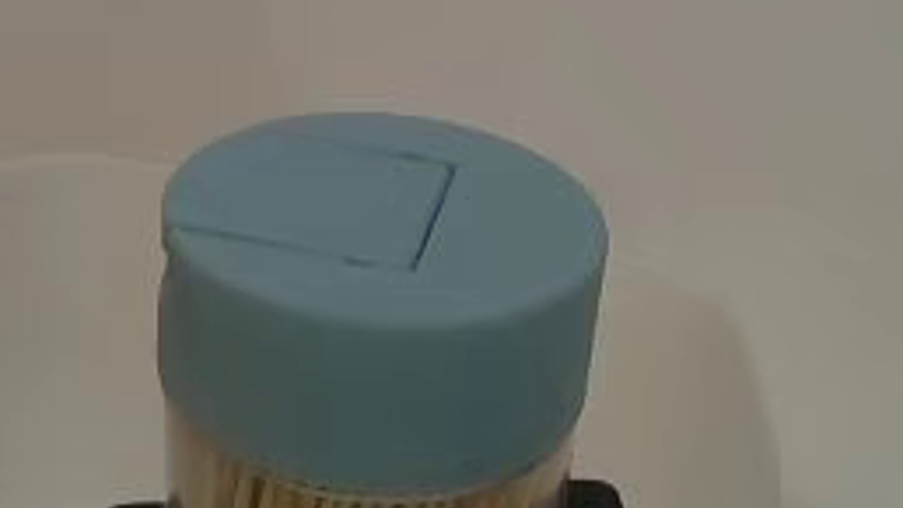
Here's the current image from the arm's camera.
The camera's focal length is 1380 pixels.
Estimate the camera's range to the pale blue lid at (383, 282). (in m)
0.129 m
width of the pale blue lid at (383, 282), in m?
0.042 m
